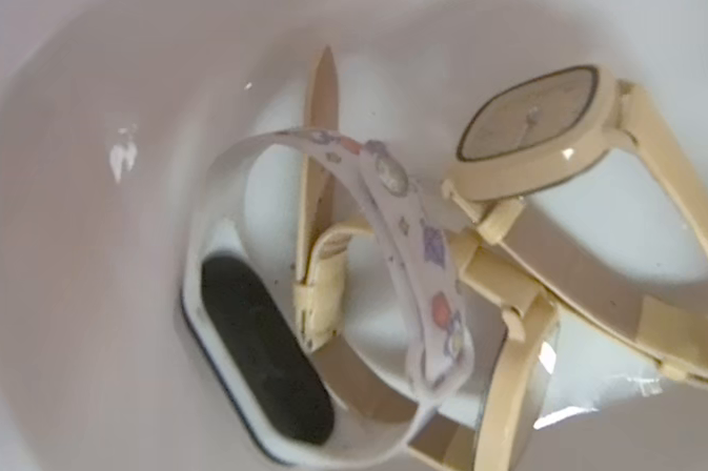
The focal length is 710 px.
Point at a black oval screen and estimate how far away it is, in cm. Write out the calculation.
Pixel: (262, 360)
Edge pixels: (206, 259), (319, 444)
Span in the image = sqrt((319 - 206)**2 + (444 - 259)**2) = 217 px
Physical span ~ 4.5 cm
Depth = focal length * physical span / span in the image = 710 * 4.5 / 217 = 14.7 cm
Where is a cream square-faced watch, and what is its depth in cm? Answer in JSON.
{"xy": [531, 130], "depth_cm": 13.3}
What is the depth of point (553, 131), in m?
0.13
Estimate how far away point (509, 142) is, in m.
0.13
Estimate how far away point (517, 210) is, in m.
0.15
